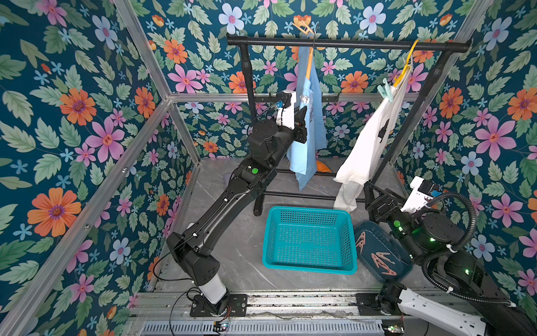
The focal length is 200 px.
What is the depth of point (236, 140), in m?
1.162
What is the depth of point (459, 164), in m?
0.802
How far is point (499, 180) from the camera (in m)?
0.653
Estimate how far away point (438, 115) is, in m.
0.907
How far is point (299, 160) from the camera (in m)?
0.659
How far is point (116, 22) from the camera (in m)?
0.687
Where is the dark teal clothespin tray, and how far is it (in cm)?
(376, 246), 89.0 cm
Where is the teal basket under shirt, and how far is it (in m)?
(322, 243), 0.902 m
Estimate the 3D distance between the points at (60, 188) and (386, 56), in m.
1.154
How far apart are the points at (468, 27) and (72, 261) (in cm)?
146.3
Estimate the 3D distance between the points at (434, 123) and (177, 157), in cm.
125.9
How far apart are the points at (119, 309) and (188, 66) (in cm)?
93.6
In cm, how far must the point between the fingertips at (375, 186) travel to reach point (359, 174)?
14.9
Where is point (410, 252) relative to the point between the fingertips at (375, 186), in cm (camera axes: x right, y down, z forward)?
1.9, 14.1, -12.9
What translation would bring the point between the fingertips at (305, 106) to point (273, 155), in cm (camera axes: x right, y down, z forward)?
-9.0, 15.2, -8.5
